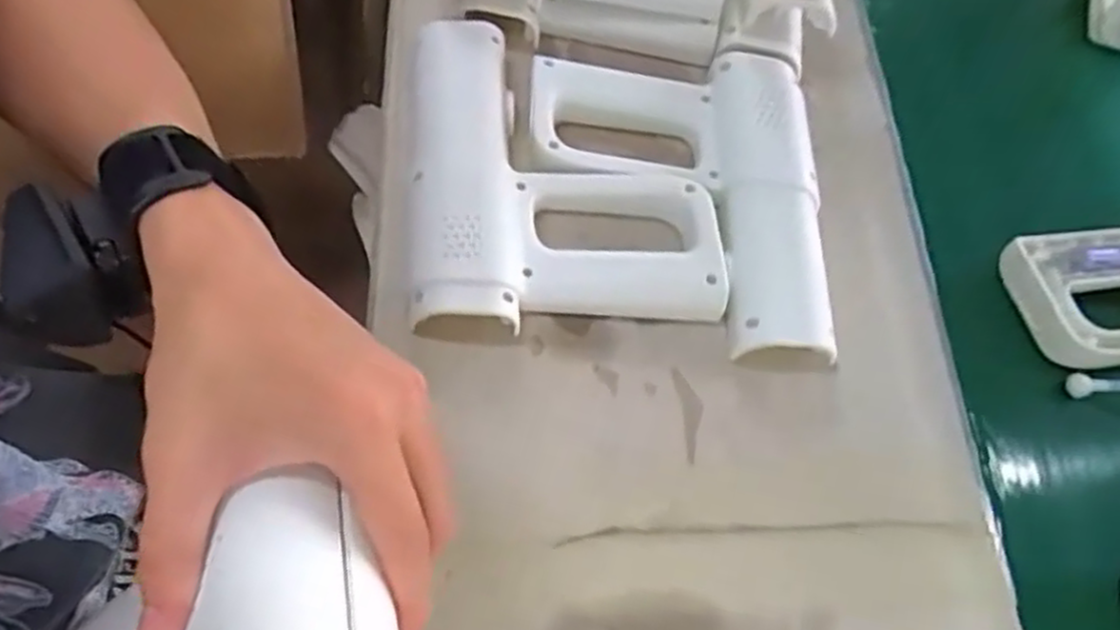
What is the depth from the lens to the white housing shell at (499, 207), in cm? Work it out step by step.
Edge pixels: (406, 219), (718, 221)
Real span across the line of sight ≈ 18.9 cm
Apparent span = √((718 - 406)² + (221 - 219)²) = 312 px
Focal length ≈ 750 px
Depth = focal length × real span / apparent span = 750 × 18.9 / 312 = 45.4 cm
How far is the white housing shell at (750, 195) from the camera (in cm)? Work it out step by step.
Edge pixels: (736, 51), (736, 358)
Real span across the line of sight ≈ 18.7 cm
Apparent span = 358 - 51 = 307 px
Depth = focal length × real span / apparent span = 750 × 18.7 / 307 = 45.7 cm
